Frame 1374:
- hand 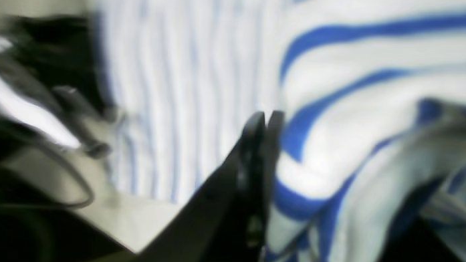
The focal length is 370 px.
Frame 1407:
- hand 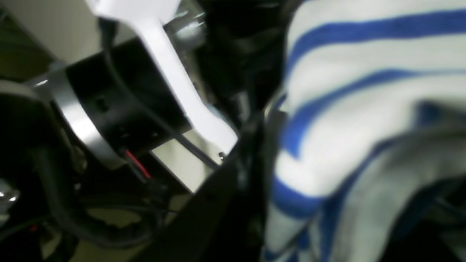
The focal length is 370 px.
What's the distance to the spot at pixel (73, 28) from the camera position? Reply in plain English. Estimated at 453 mm.
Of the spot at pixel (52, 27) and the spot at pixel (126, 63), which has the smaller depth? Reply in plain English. That's the spot at pixel (126, 63).
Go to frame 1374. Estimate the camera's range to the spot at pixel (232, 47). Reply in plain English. I'd estimate 258 mm.
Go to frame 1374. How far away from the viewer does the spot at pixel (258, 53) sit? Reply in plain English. The camera is 244 mm from the spot at pixel (258, 53).
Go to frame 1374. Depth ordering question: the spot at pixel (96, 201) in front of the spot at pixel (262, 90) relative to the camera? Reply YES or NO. NO
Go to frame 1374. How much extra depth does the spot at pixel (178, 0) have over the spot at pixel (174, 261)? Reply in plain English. The spot at pixel (178, 0) sits 215 mm further back.
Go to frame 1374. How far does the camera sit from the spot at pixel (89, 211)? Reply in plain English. About 387 mm.
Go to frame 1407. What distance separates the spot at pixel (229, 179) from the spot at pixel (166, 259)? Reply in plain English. 28 mm
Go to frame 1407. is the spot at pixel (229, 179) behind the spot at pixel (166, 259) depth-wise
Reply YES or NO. YES
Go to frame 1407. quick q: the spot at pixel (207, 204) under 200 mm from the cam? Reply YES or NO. YES
